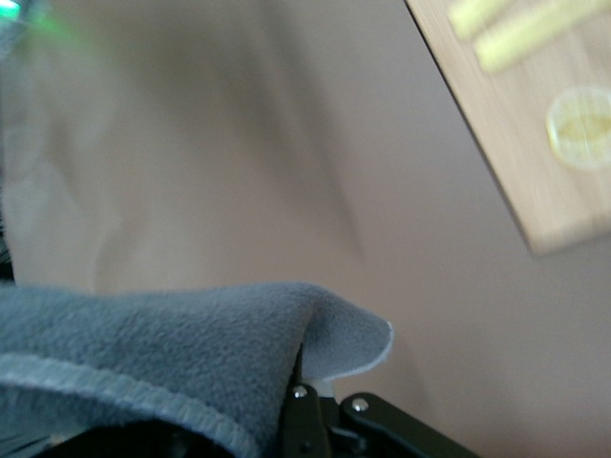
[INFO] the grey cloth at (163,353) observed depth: 4.3 inches
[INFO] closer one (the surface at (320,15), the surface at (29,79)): the surface at (320,15)
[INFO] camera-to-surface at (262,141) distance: 19.9 inches
